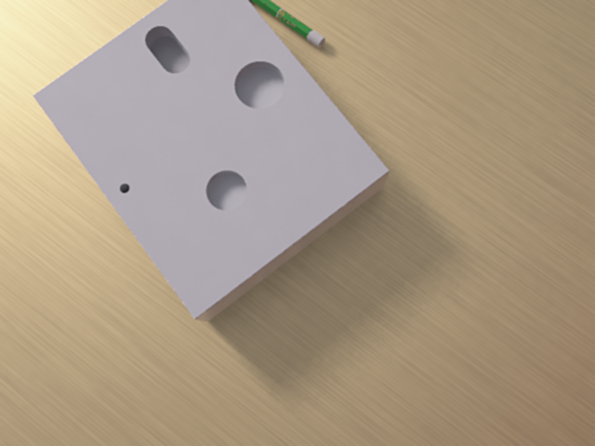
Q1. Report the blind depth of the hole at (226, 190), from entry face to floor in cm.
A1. 0.8cm

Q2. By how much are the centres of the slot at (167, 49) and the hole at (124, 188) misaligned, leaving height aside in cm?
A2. 9.2cm

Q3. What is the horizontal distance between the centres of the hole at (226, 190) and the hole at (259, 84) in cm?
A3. 7.0cm

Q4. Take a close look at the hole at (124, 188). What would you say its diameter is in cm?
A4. 0.6cm

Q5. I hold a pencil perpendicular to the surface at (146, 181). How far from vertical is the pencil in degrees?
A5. 0°

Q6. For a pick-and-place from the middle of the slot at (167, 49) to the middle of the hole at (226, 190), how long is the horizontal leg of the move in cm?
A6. 9.9cm

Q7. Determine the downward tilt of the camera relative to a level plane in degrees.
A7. 79°

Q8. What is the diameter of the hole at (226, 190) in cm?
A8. 2.5cm

